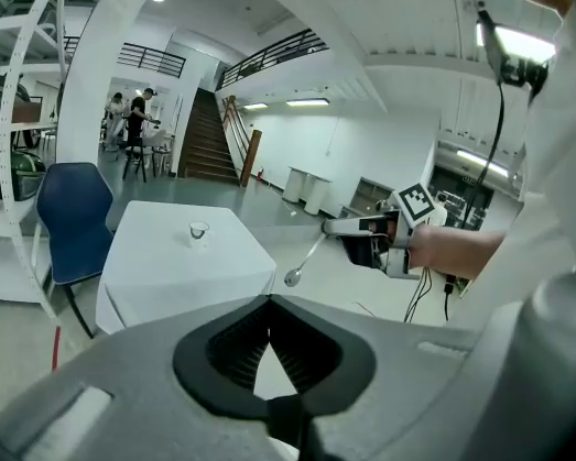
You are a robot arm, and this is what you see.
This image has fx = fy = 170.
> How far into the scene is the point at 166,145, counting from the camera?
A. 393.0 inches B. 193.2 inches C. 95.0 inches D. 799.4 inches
C. 95.0 inches
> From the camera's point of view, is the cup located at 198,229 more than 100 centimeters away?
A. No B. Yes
A. No
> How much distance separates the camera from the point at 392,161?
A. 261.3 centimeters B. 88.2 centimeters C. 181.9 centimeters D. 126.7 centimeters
A. 261.3 centimeters
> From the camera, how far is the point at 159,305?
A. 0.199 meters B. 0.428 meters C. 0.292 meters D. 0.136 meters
B. 0.428 meters
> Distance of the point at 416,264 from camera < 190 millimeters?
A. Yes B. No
B. No
